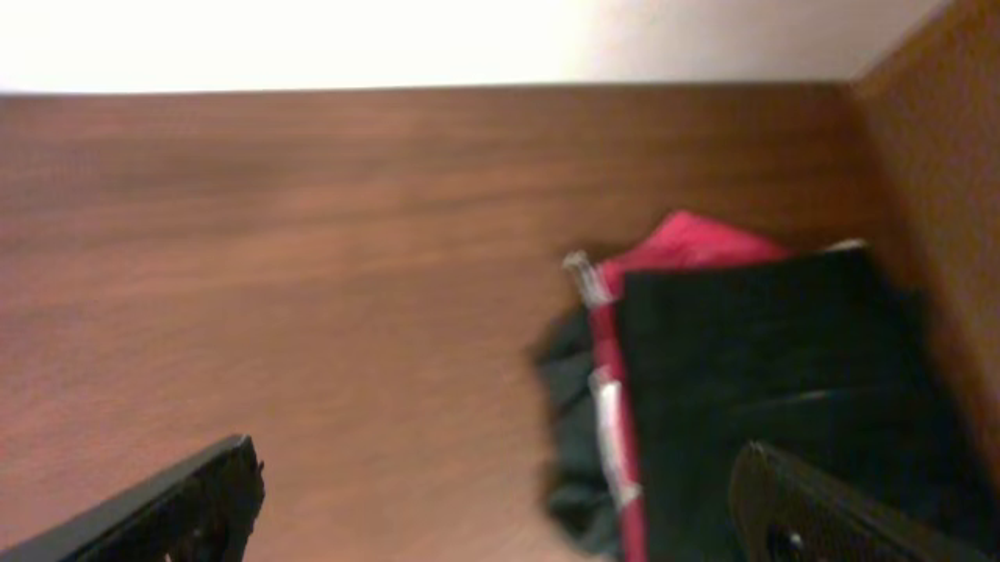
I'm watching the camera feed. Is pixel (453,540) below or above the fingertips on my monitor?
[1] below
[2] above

1

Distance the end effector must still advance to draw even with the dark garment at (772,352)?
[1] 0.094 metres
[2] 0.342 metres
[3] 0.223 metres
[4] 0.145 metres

3

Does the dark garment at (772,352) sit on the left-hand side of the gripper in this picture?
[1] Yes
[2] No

2

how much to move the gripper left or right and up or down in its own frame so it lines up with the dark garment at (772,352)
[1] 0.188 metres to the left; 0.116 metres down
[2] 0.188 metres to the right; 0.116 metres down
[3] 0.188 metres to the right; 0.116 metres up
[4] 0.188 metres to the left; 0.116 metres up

2

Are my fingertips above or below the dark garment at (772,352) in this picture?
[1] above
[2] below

2

